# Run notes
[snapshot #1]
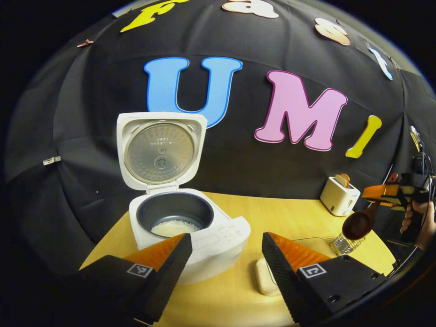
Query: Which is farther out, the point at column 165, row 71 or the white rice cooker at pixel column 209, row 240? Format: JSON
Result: {"result": "point at column 165, row 71"}
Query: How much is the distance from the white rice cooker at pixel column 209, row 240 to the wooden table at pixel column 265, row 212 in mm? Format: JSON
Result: {"result_mm": 451}
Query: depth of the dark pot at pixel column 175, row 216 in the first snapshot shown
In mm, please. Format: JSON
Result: {"result_mm": 466}
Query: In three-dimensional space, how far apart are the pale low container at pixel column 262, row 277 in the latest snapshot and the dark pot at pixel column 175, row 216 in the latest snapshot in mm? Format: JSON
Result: {"result_mm": 349}
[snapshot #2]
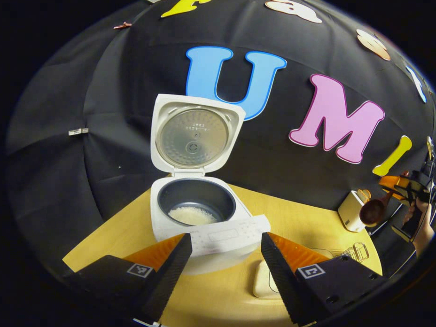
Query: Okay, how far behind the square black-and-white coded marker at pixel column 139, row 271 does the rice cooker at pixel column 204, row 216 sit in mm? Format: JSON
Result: {"result_mm": 393}
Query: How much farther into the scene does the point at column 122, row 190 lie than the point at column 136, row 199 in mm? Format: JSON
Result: {"result_mm": 202}
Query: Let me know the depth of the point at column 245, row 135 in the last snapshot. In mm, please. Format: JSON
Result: {"result_mm": 530}
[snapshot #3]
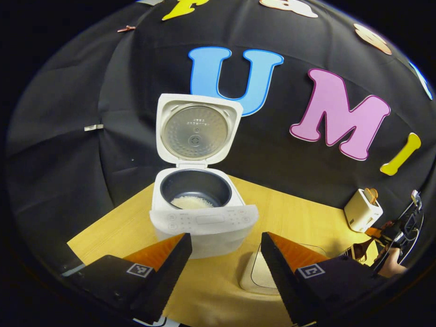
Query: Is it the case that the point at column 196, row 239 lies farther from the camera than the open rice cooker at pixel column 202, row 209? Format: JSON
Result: {"result": false}
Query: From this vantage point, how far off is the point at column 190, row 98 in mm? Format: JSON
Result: {"result_mm": 359}
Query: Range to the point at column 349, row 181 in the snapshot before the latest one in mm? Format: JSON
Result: {"result_mm": 501}
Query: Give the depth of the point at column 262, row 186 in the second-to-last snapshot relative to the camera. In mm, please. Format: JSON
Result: {"result_mm": 666}
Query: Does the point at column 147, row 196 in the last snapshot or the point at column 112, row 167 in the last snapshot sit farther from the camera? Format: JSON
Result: {"result": "point at column 112, row 167 in the last snapshot"}
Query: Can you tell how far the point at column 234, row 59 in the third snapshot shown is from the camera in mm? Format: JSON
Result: {"result_mm": 398}
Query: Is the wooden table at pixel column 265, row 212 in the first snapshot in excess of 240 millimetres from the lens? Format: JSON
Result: {"result": true}
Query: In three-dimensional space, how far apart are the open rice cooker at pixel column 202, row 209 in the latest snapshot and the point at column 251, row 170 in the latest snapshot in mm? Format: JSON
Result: {"result_mm": 429}
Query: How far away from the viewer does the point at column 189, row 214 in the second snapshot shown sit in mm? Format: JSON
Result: {"result_mm": 445}
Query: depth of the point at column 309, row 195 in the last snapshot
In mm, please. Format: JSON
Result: {"result_mm": 617}
